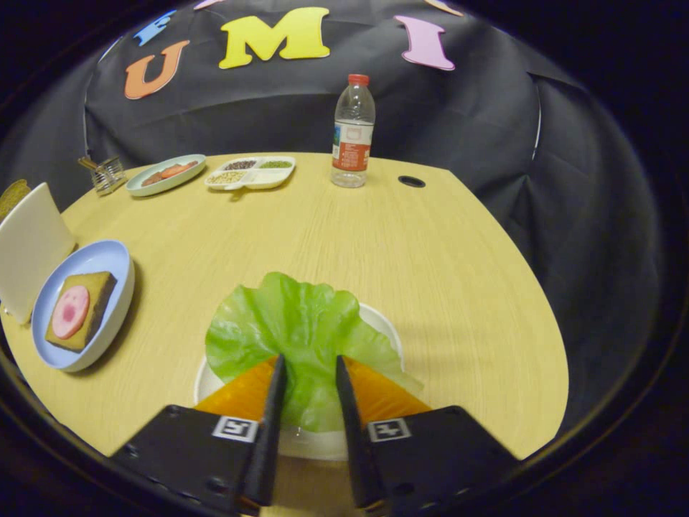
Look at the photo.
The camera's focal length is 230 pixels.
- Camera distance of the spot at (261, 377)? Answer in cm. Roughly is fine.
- 10 cm
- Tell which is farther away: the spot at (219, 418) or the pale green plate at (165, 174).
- the pale green plate at (165, 174)
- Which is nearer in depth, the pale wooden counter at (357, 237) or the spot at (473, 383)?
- the spot at (473, 383)
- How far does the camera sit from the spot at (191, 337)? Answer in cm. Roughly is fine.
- 14 cm
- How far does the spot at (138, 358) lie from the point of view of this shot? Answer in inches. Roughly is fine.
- 4 in
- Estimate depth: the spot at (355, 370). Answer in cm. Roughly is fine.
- 12 cm
